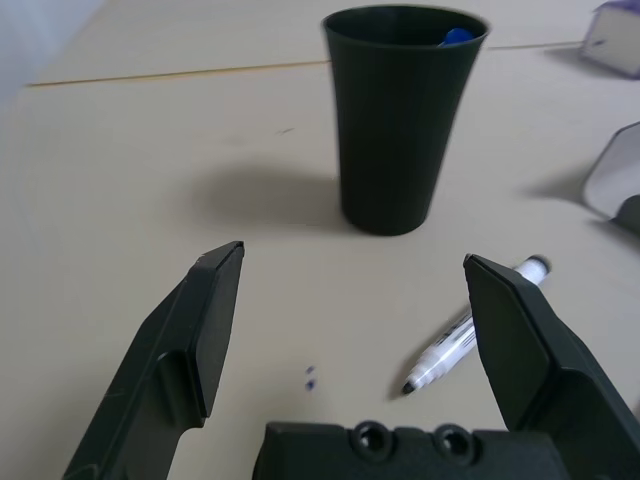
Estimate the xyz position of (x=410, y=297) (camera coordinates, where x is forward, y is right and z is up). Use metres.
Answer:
(0.212, 0.048, -0.030)

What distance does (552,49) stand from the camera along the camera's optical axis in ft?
1.520

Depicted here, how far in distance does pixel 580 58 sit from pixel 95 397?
549 millimetres

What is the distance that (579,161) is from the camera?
11.68 inches

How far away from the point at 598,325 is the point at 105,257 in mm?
289

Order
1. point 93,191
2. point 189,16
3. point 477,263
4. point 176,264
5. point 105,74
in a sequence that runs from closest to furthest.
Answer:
point 477,263 < point 176,264 < point 93,191 < point 105,74 < point 189,16

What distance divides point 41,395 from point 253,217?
0.496ft

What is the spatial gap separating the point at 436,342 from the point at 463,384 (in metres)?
0.023

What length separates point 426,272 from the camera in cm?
22.4

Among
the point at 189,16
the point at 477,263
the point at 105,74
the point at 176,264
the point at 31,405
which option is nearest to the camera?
the point at 477,263

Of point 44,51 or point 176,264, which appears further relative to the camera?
point 44,51

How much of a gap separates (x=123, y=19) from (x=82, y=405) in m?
0.718

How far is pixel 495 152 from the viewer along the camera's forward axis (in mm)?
311

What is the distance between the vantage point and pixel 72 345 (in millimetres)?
210

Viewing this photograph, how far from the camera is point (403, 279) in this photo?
22.1cm

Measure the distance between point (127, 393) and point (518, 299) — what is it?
8.7 centimetres

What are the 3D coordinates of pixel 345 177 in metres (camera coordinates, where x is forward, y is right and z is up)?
(0.244, 0.016, 0.040)

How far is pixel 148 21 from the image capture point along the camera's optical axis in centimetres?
66.2

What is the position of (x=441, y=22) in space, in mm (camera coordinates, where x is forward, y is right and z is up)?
(215, 67, 121)

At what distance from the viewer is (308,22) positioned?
0.594 m

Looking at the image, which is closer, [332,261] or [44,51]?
[332,261]

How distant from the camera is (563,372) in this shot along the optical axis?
77mm

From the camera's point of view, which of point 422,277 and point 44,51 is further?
point 44,51
